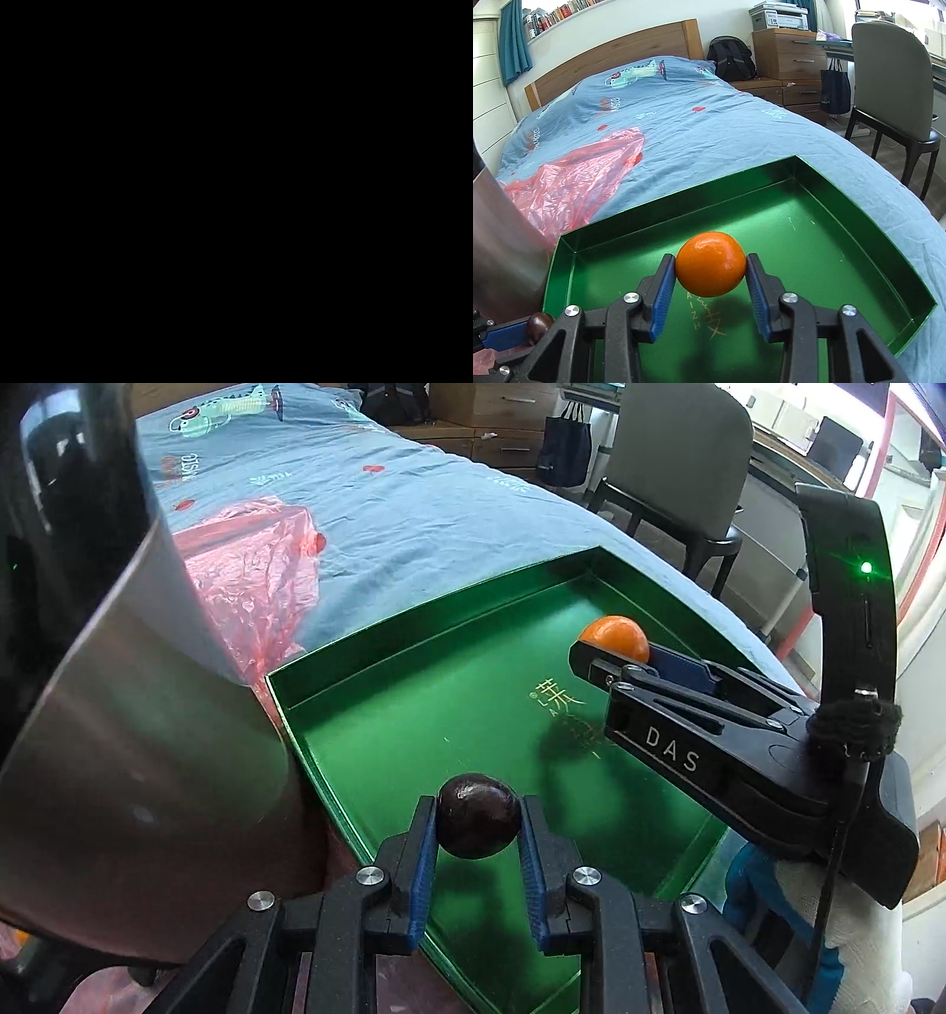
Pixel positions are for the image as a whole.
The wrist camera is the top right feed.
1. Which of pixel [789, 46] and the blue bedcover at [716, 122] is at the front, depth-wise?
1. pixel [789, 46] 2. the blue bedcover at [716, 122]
2.
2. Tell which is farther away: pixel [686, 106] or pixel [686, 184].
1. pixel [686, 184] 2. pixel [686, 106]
2.
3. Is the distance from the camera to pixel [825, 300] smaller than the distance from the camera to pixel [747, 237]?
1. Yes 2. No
1.
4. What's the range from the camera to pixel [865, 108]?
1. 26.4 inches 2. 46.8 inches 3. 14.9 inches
1.
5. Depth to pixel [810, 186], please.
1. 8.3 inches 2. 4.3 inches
1.
